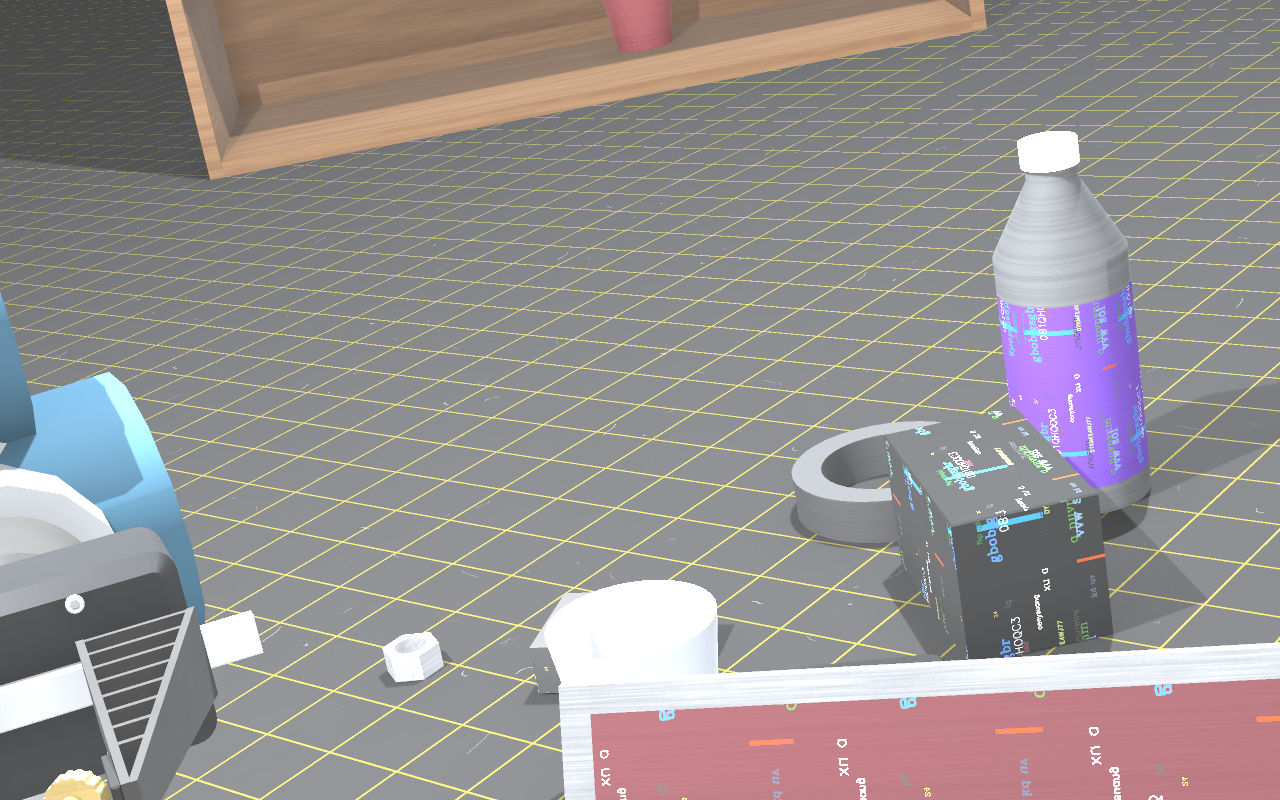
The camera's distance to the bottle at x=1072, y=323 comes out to 109.6 cm.
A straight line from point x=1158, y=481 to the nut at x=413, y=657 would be 40.5 cm long.
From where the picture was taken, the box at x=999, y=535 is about 98.3 cm away.
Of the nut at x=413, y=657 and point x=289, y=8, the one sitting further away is point x=289, y=8.
